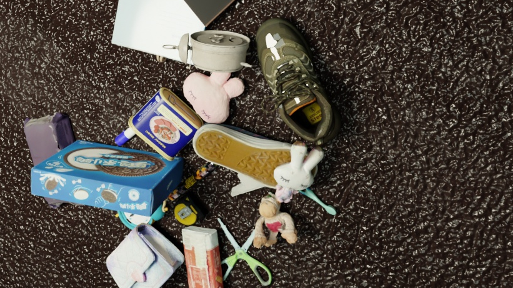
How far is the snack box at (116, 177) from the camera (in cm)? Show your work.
Opposite edges: (35, 165), (173, 190)
Real size parallel to the image plane ≈ 27.0 cm
Apparent size = √((173 − 35)² + (190 − 165)²) = 140 px
Focal length ≈ 570 px
Depth = focal length × real size ÷ apparent size = 570 × 27.0 ÷ 140 = 109.9 cm
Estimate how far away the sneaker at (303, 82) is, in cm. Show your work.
Opposite edges: (265, 20), (323, 144)
Real size parallel to the image plane ≈ 23.1 cm
Apparent size = √((323 − 265)² + (144 − 20)²) = 137 px
Depth = focal length × real size ÷ apparent size = 570 × 23.1 ÷ 137 = 96.1 cm
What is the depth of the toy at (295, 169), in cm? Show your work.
Opposite edges: (319, 147), (279, 202)
Real size parallel to the image plane ≈ 11.9 cm
Apparent size = √((319 − 279)² + (202 − 147)²) = 68 px
Depth = focal length × real size ÷ apparent size = 570 × 11.9 ÷ 68 = 99.8 cm
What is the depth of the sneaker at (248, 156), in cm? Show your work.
Opposite edges: (195, 134), (289, 161)
Real size parallel to the image plane ≈ 18.2 cm
Apparent size = √((289 − 195)² + (161 − 134)²) = 98 px
Depth = focal length × real size ÷ apparent size = 570 × 18.2 ÷ 98 = 105.9 cm
